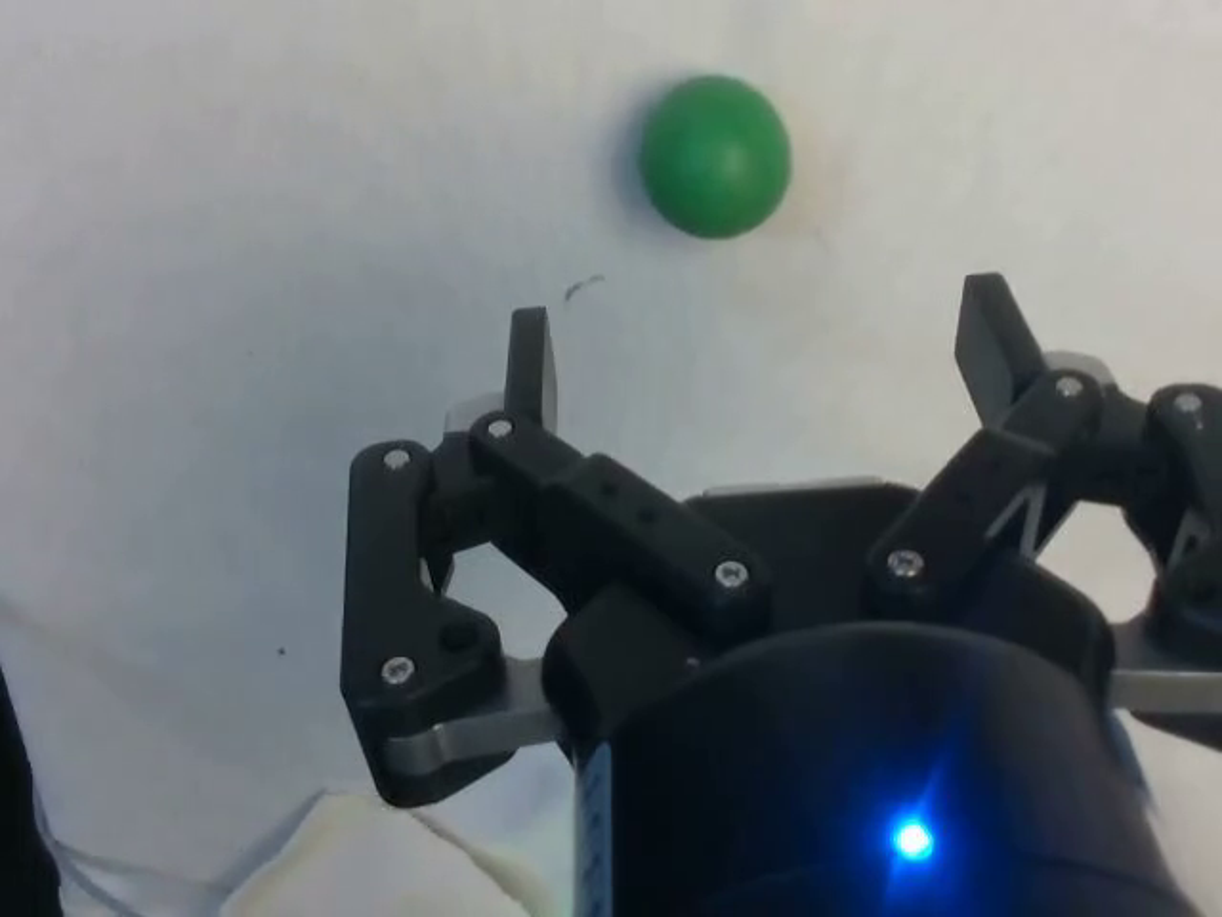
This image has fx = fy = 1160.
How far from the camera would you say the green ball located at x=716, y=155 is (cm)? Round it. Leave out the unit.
32
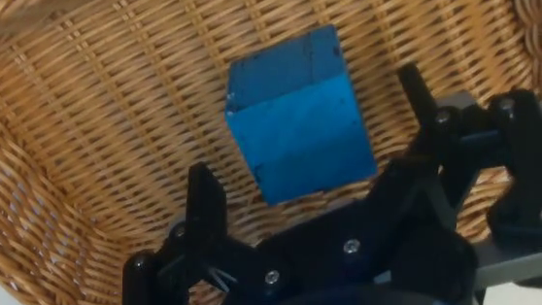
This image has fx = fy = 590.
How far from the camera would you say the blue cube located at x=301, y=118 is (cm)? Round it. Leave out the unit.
23
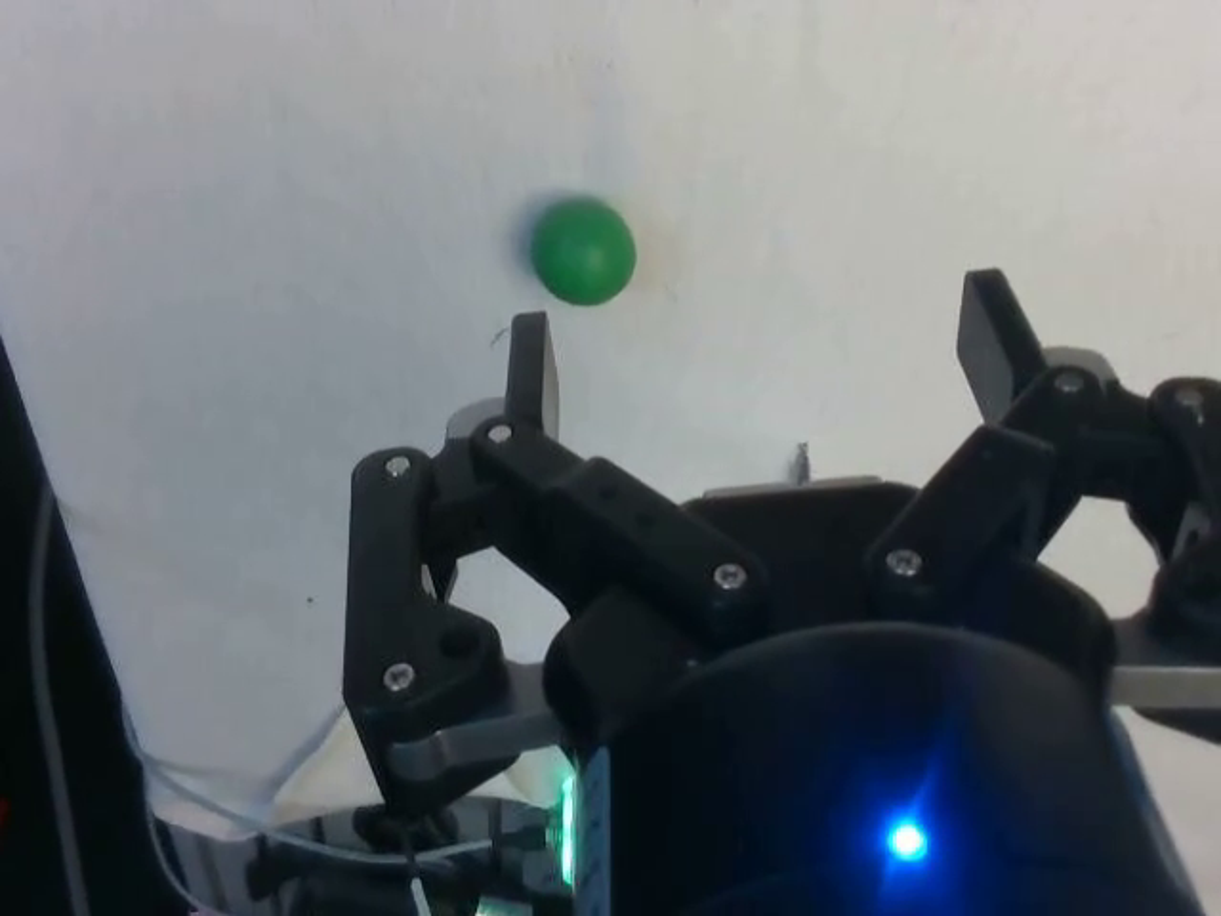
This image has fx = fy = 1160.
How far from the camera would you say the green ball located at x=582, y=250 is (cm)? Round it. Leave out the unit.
46
